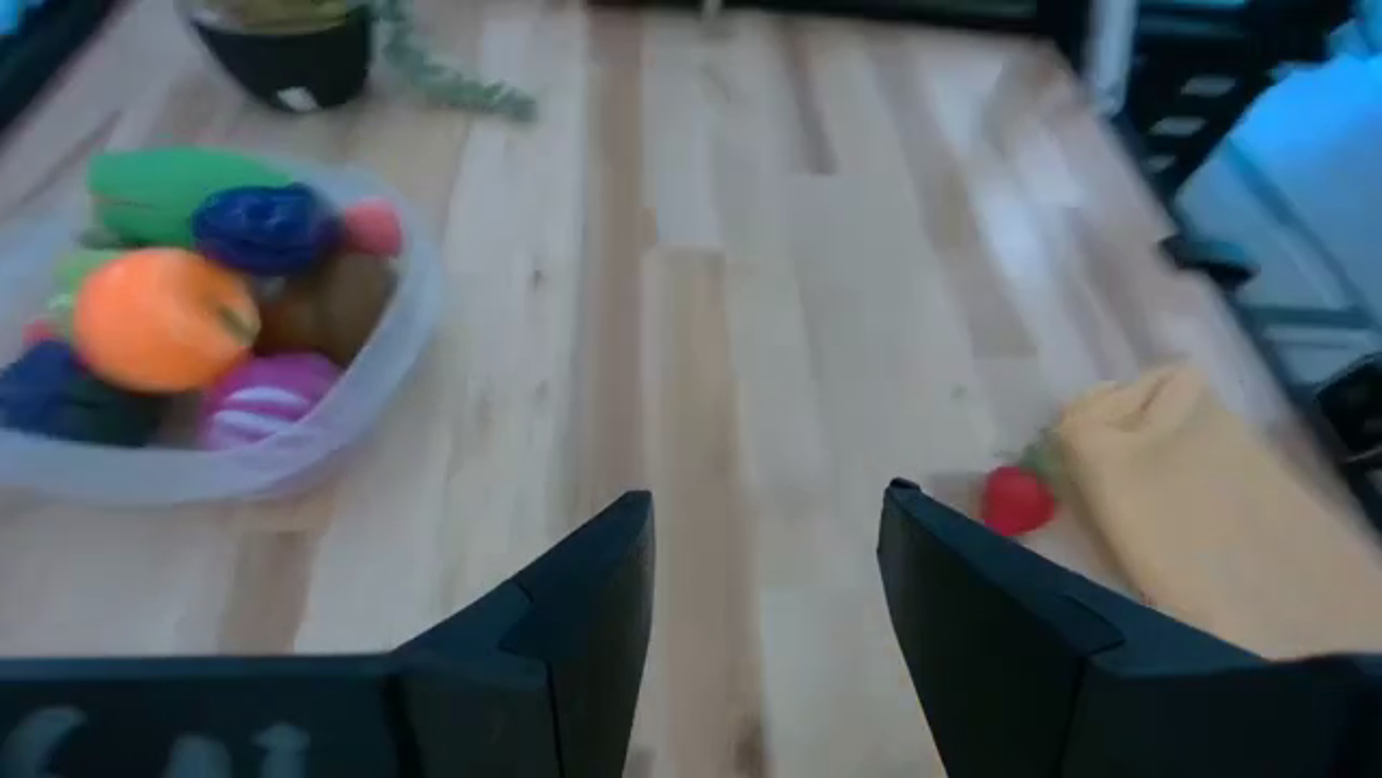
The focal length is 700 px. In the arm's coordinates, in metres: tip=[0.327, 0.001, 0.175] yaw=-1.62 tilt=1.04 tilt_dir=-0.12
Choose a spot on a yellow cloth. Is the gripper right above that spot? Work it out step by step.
Yellow cloth: at (1240, 550)
Where the gripper would land: (668, 772)
Gap right in the picture ≈ 0.253 m
Gap up in the picture ≈ 0.090 m
Picture right, in the arm's axes = (cos(yaw), sin(yaw)) = (cos(-1.62), sin(-1.62)) = (-0.049, -0.999)
Picture up, in the arm's axes = (-sin(yaw), cos(yaw)) = (0.999, -0.049)
Move = gap right · picture right + gap up · picture up = 0.253 · (-0.049, -0.999) + 0.090 · (0.999, -0.049) = (0.078, -0.257) m
Goal = tip + move = (0.327, 0.001) + (0.078, -0.257) = (0.405, -0.256) m
Distance to move = √(0.078² + (-0.257)²) = 0.269 m
Lined up (within 0.02 m)? 0.269 ≥ 0.02, so no
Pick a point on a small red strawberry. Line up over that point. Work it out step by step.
Small red strawberry: at (1020, 500)
Where the gripper would land: (668, 772)
Gap right in the picture ≈ 0.149 m
Gap up in the picture ≈ 0.104 m
Picture right, in the arm's axes = (cos(yaw), sin(yaw)) = (cos(-1.62), sin(-1.62)) = (-0.049, -0.999)
Picture up, in the arm's axes = (-sin(yaw), cos(yaw)) = (0.999, -0.049)
Move = gap right · picture right + gap up · picture up = 0.149 · (-0.049, -0.999) + 0.104 · (0.999, -0.049) = (0.097, -0.154) m
Goal = tip + move = (0.327, 0.001) + (0.097, -0.154) = (0.424, -0.153) m
Distance to move = √(0.097² + (-0.154)²) = 0.182 m
Lined up to begin with (within 0.02 m)? 0.182 ≥ 0.02, so no
